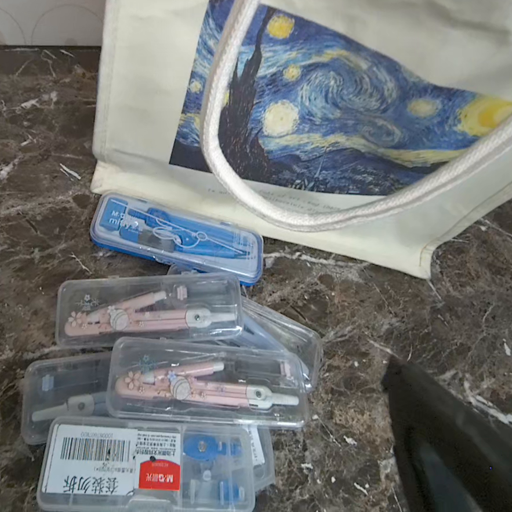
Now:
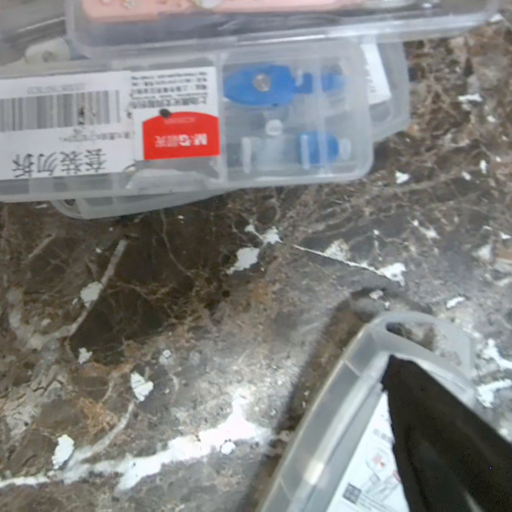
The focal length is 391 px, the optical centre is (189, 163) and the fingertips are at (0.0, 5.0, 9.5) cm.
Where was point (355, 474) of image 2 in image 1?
out of view
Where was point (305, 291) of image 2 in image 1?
out of view
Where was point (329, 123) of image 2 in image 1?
[233, 475]
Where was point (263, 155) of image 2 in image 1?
[200, 492]
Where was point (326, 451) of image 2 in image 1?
out of view
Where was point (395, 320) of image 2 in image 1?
out of view
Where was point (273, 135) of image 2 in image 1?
[206, 480]
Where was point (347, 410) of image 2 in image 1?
out of view
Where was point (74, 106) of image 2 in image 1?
[105, 447]
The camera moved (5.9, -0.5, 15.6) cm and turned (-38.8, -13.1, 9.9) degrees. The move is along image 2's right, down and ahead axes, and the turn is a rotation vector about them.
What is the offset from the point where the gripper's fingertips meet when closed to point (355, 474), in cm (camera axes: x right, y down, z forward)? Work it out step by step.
Same point in image 1: out of view, so can't triangulate
Depth by eye ≈ 13.2 cm
Right of the camera ≈ 5.6 cm
Down from the camera ≈ 9.9 cm
From the fingertips = (right, down, depth) - fingertips = (5.6, 9.9, 13.2) - (0.0, 5.0, 9.5) = (5.6, 4.9, 3.7) cm
Is that point where the fingertips would close? no
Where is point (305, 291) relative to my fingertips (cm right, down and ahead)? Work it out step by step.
Same point in image 1: out of view, so can't triangulate
Depth by eye ≈ 15.2 cm
Right of the camera ≈ 4.5 cm
Down from the camera ≈ 4.7 cm
From the fingertips = (right, down, depth) - fingertips = (4.5, 4.7, 15.2) - (0.0, 5.0, 9.5) = (4.5, -0.3, 5.7) cm
Is that point where the fingertips would close? no
